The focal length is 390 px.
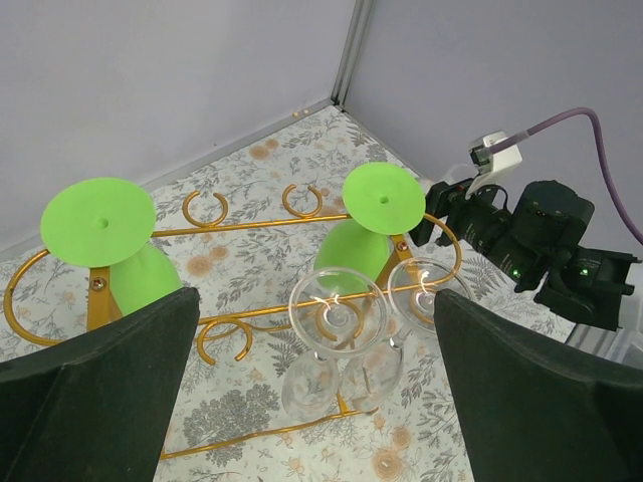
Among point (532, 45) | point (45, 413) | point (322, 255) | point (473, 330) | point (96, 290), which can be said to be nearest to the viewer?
point (45, 413)

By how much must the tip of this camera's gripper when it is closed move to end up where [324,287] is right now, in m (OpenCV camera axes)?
(0.004, 0.011, 0.130)

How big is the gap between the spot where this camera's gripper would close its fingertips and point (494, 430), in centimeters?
7.5

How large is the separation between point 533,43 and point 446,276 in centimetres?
54.7

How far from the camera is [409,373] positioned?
24.26 inches

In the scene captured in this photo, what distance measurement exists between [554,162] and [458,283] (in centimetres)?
55.2

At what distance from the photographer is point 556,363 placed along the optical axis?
0.260 feet

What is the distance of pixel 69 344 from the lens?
0.295 ft

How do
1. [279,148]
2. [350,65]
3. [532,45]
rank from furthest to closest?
[350,65], [279,148], [532,45]

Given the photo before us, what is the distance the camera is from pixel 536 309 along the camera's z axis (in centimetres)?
73.3

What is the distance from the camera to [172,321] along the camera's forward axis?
124 mm

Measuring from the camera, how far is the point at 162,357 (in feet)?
0.380

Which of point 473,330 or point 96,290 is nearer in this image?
point 473,330

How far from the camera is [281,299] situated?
64.3 centimetres

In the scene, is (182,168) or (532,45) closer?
(532,45)

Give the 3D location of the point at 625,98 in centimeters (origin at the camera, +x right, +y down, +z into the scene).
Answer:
(46.0, -22.5, 59.0)

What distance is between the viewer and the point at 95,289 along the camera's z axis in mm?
257

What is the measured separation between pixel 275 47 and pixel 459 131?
40.9 centimetres

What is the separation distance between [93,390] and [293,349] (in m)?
0.535

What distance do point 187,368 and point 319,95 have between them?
27.41 inches

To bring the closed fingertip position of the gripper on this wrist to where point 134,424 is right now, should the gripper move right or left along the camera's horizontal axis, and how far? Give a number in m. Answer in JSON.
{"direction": "left", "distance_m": 0.045}

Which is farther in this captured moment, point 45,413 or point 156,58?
point 156,58

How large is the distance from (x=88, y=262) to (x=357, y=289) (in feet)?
0.609

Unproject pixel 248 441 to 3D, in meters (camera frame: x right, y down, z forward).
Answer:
(-0.101, 0.261, 0.520)

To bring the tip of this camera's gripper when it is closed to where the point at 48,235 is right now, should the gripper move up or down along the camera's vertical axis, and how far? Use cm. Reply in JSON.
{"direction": "up", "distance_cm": 2.6}

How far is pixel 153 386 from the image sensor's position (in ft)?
0.361

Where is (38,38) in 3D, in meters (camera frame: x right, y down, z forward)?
(-0.330, -0.240, 0.447)
